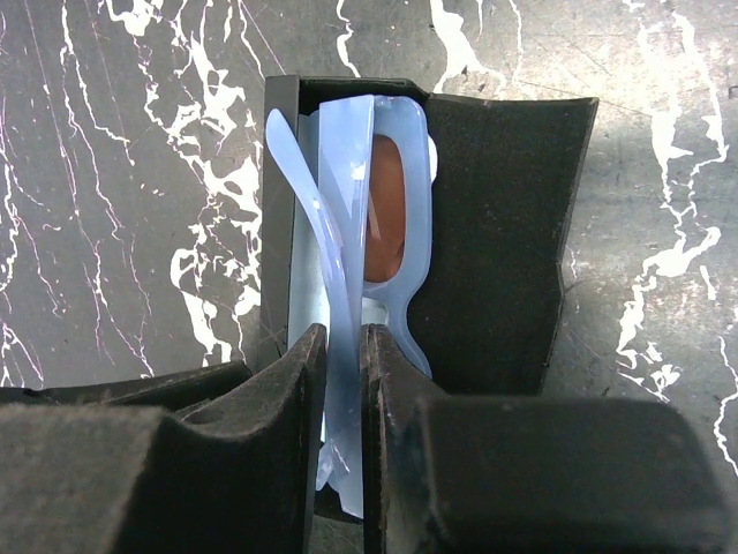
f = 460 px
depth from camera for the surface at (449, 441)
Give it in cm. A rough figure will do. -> The surface at (449, 441) sits about 3 centimetres away.
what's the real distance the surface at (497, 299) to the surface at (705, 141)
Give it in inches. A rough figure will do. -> Approximately 3 inches.
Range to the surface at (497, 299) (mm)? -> About 160 millimetres from the camera.
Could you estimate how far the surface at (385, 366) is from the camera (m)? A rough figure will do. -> About 0.10 metres.
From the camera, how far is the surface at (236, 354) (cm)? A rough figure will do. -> 21 centimetres from the camera.
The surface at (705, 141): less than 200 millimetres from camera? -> yes
